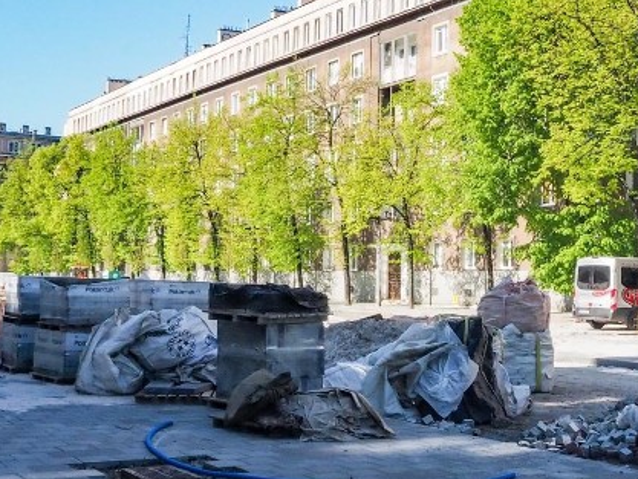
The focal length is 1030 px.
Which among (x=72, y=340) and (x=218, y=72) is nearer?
(x=72, y=340)

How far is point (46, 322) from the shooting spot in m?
16.0

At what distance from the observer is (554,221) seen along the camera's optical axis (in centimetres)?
4051

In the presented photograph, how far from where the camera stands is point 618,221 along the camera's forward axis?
38676 mm

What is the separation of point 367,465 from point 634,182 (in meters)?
30.4

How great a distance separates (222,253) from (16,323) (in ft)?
146

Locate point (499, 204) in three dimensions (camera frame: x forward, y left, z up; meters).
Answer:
(41.29, -7.28, 1.42)

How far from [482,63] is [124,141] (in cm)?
3783

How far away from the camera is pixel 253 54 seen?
74798 millimetres

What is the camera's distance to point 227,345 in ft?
39.8

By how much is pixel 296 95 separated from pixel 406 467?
4701cm

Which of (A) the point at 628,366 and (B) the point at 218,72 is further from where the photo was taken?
(B) the point at 218,72

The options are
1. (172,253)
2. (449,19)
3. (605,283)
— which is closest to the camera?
(605,283)

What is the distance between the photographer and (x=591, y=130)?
31.5 metres

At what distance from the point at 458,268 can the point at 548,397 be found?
36328 millimetres

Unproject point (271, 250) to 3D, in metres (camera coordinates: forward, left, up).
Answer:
(54.89, 2.46, -0.57)

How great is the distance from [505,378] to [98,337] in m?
5.74

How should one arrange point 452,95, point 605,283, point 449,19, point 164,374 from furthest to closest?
point 449,19, point 452,95, point 605,283, point 164,374

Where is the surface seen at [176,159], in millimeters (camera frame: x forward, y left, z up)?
(62584, 8410, 4731)

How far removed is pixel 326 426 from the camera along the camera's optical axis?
10265 millimetres

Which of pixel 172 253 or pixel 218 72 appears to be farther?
pixel 218 72

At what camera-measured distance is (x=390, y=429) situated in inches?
420

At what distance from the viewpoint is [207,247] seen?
2463 inches
